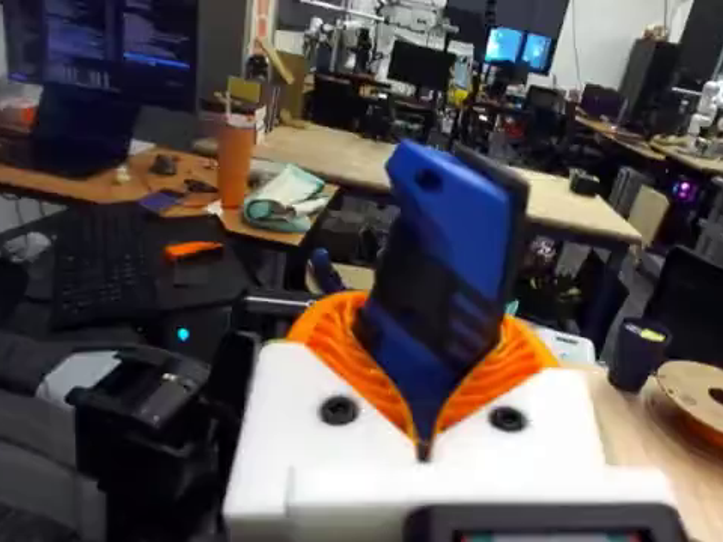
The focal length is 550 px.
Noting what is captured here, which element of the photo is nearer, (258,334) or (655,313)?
(258,334)

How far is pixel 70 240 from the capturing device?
0.980 metres

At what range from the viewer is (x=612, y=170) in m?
5.447

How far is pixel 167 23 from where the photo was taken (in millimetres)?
1866

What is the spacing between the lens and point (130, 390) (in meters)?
0.369

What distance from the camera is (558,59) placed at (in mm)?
6118

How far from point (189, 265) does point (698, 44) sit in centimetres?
641.2

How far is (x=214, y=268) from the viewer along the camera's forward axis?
0.966m

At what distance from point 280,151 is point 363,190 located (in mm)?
524

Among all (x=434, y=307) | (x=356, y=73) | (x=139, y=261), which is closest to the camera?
(x=434, y=307)

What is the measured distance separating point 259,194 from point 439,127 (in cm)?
392.9

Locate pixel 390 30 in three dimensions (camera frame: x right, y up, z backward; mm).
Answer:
(331, 2675, -6081)

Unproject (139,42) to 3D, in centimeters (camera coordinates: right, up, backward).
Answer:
(-74.5, 77.2, -191.5)

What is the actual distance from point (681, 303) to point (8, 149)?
87.86 inches

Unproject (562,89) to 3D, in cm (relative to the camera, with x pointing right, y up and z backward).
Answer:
(235.0, 212.6, -624.2)

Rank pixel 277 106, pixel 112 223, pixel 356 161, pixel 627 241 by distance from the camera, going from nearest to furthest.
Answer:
pixel 112 223 → pixel 627 241 → pixel 356 161 → pixel 277 106

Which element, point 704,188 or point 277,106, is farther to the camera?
point 704,188

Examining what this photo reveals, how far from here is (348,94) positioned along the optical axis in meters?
3.951

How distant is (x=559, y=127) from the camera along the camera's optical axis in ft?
19.333

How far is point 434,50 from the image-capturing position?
19.050 feet

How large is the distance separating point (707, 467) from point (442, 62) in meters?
5.692

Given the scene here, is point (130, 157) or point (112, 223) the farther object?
point (130, 157)

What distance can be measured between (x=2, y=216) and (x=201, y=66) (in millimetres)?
1282
